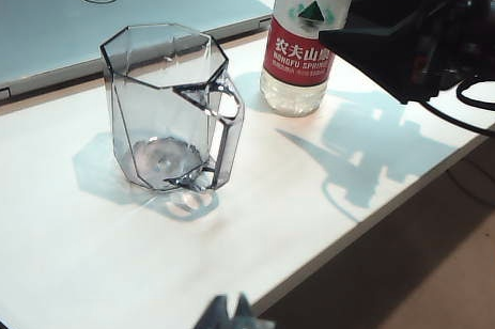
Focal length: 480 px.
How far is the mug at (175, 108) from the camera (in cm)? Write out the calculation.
True span ≈ 8.8 cm
Opposite edges: (110, 116), (242, 100)
Apparent span = √((242 − 110)² + (116 − 100)²) = 133 px
Depth = focal length × true span / apparent span = 480 × 8.8 / 133 = 31.8 cm
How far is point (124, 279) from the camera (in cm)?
30.2
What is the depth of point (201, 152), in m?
0.34
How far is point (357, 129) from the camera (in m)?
0.46
